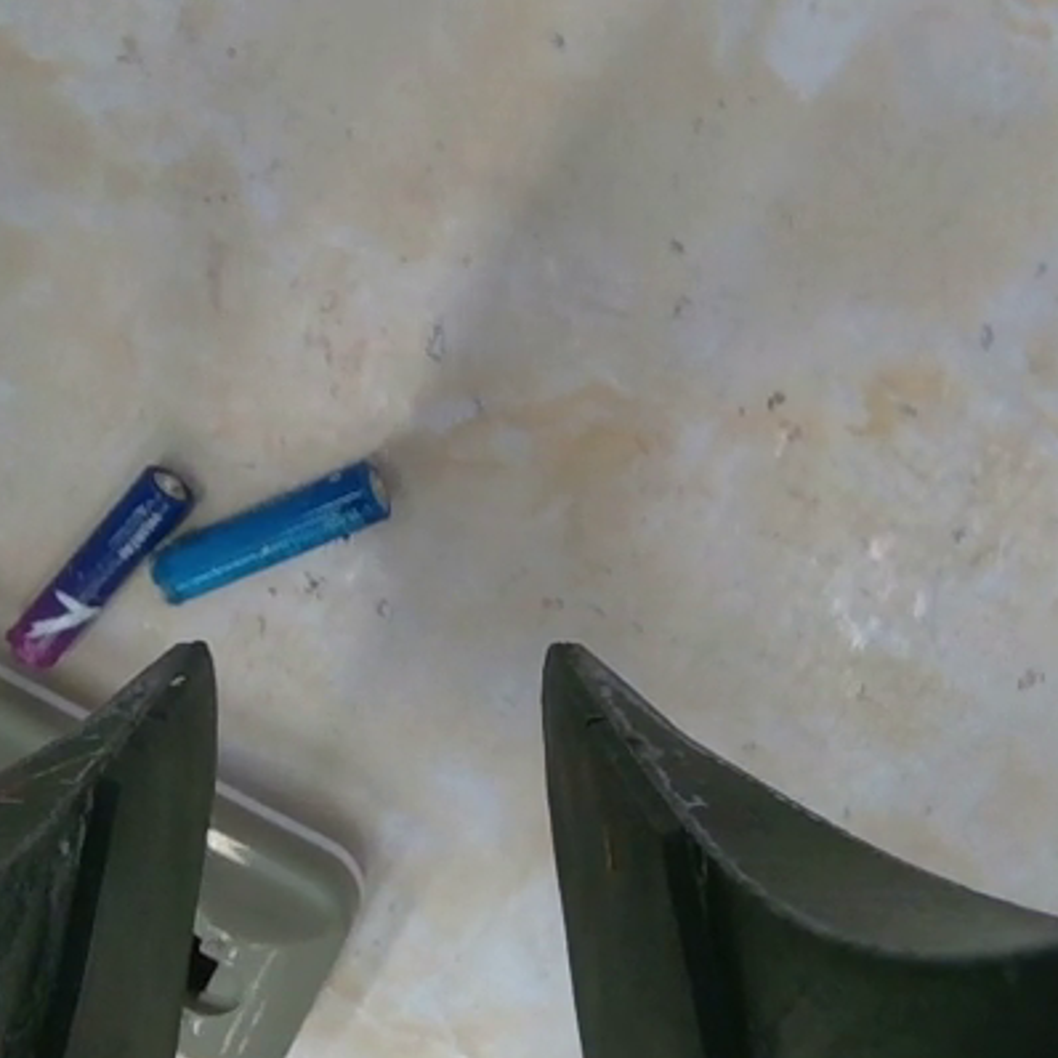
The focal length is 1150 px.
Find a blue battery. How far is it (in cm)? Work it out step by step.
Pixel: (336, 503)
Edges: (158, 581), (383, 486)
Size in pixels = √((383 − 158)² + (581 − 486)²) = 244 px
Real size ≈ 4.2 cm
Depth = focal length × real size / size in pixels = 1150 × 4.2 / 244 = 19.8 cm
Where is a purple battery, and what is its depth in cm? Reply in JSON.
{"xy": [147, 514], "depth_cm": 19.4}
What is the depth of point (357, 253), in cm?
18.6
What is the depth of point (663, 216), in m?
0.18
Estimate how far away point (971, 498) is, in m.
0.18
